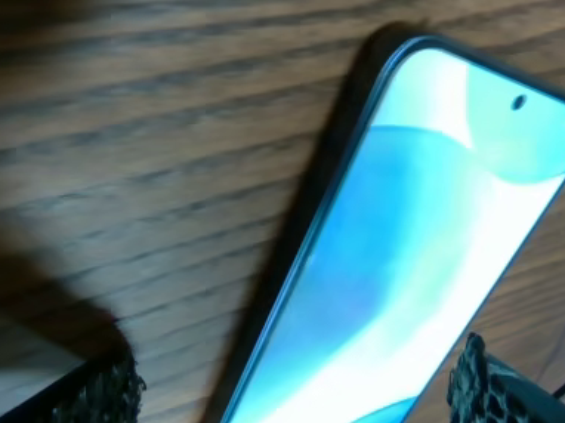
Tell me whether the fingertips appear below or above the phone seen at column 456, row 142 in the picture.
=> below
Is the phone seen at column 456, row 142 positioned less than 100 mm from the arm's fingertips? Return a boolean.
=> true
